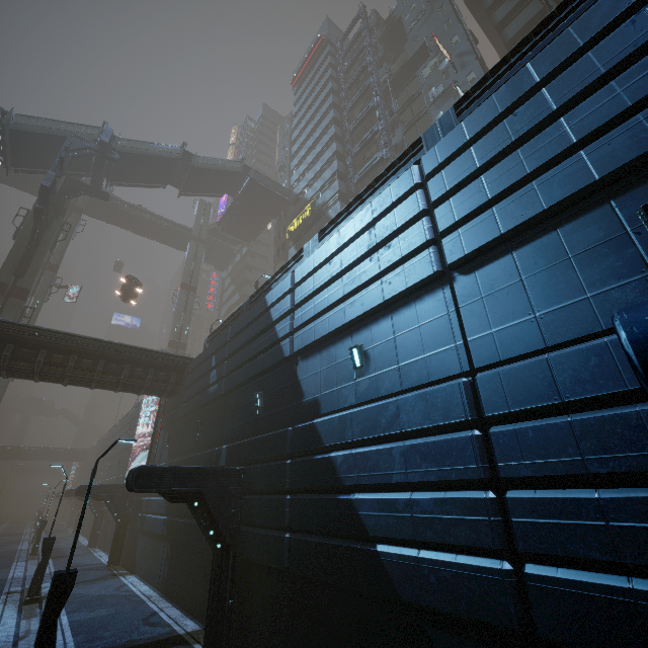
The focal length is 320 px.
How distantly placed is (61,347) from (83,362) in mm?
1329

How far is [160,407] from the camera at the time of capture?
76.8 ft

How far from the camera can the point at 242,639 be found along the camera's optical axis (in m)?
9.48

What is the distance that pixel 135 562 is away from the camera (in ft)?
65.4

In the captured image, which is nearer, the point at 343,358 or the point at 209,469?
the point at 343,358

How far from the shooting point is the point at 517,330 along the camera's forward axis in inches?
223

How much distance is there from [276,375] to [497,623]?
8871 mm

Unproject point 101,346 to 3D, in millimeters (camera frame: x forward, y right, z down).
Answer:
(19328, -13258, 1359)

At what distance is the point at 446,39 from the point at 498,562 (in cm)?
3902

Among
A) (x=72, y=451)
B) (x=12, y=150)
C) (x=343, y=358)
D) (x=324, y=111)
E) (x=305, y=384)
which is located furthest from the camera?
(x=72, y=451)

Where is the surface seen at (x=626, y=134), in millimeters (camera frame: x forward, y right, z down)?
(4949, 4617, -2900)

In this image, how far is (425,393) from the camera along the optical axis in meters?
6.54

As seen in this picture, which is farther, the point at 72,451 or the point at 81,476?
the point at 81,476

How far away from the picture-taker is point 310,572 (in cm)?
775

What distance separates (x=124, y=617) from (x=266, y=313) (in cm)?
1293

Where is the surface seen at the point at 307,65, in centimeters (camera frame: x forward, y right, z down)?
(4903, -253, -3915)

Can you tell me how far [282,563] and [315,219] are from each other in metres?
31.1

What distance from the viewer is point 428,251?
7473 mm

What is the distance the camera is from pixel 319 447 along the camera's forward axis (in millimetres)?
8711

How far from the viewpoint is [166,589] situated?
14.9 metres

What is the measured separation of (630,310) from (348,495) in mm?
7205

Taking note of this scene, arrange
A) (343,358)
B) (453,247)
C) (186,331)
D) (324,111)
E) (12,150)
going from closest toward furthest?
(453,247) < (343,358) < (12,150) < (324,111) < (186,331)

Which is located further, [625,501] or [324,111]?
[324,111]
